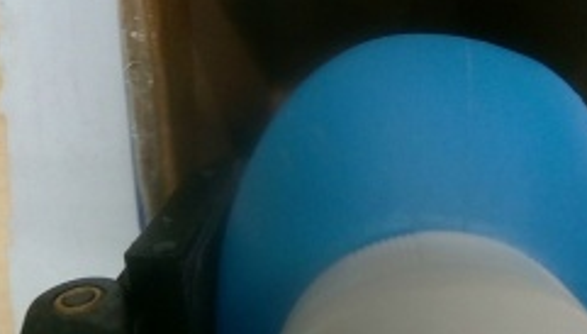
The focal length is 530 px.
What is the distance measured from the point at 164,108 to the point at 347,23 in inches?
6.57

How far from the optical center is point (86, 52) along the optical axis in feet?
0.883

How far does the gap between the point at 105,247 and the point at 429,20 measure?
7.83 inches

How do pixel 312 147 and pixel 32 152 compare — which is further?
pixel 32 152

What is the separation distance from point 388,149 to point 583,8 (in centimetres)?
8.1

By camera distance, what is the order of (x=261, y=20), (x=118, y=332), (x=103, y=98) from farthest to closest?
1. (x=103, y=98)
2. (x=261, y=20)
3. (x=118, y=332)

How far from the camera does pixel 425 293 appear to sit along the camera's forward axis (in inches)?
2.13

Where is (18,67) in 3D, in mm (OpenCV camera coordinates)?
(-137, -50, 276)

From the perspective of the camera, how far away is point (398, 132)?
0.072 m

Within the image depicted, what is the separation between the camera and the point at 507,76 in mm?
76

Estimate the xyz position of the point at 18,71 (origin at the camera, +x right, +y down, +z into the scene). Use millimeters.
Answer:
(-137, -48, 276)

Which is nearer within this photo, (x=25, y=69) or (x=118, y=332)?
(x=118, y=332)

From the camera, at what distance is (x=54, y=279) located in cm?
29.0

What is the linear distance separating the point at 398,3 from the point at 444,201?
0.193 meters

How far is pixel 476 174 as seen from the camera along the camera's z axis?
0.070 m

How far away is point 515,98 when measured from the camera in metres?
0.074

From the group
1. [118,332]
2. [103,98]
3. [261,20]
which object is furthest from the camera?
[103,98]

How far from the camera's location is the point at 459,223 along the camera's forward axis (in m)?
0.068

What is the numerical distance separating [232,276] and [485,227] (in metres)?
0.036

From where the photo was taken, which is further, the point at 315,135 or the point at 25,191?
the point at 25,191

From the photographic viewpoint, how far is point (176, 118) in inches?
3.71

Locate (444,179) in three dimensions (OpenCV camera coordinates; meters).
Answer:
(0.020, 0.002, 0.069)

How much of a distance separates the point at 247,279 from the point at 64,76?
0.232 m
